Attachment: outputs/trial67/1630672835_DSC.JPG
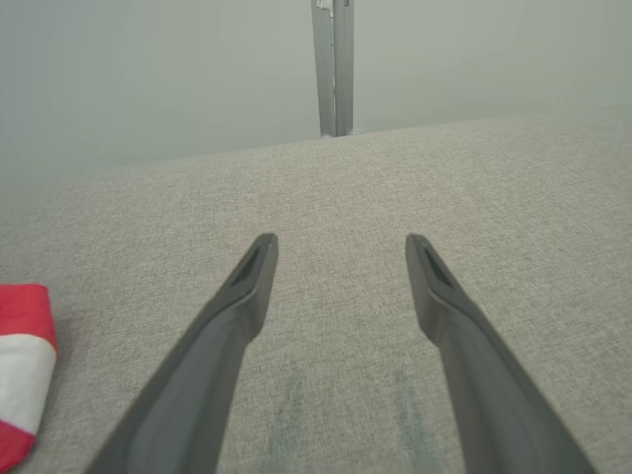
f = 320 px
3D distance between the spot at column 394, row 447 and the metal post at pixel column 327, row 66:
61.5 cm
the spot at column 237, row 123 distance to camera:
62.0 cm
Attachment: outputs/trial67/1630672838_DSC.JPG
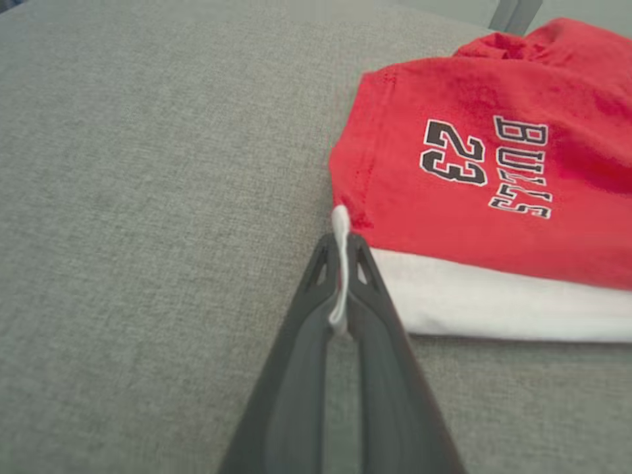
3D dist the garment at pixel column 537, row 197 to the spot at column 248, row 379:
14.0 cm
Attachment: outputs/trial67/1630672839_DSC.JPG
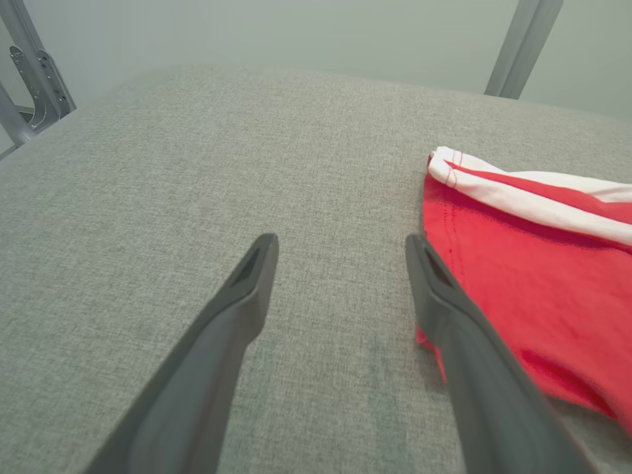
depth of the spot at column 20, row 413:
12.8 cm
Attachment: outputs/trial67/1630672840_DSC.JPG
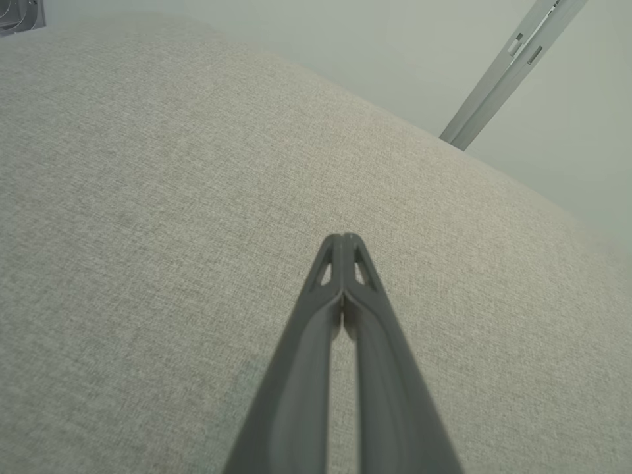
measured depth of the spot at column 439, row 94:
65.5 cm
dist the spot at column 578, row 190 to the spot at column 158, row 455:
92.2 cm
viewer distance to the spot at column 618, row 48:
52.1 cm
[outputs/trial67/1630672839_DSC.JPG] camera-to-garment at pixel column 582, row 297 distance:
14.6 cm
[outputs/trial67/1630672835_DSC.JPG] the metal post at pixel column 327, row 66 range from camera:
59.0 cm
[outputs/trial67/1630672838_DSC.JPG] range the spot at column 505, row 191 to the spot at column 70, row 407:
17.7 cm
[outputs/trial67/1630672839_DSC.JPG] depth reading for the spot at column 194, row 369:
6.6 cm
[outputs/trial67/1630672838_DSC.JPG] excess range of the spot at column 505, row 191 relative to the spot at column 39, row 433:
4.5 cm
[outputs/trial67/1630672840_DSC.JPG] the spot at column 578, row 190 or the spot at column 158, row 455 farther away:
the spot at column 578, row 190
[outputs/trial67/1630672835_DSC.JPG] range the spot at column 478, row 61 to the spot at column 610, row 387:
69.1 cm
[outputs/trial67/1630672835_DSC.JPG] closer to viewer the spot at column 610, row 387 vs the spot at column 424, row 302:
the spot at column 424, row 302
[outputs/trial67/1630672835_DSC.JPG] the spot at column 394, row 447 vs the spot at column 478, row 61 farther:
the spot at column 478, row 61
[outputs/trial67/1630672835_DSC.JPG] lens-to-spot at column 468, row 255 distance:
19.5 cm
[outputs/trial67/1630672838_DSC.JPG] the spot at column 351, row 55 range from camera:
21.1 cm
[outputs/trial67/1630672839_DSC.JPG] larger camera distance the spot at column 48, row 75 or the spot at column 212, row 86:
the spot at column 48, row 75
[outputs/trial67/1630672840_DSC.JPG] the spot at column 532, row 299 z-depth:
24.6 cm
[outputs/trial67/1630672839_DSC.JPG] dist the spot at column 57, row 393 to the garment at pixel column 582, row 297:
23.4 cm
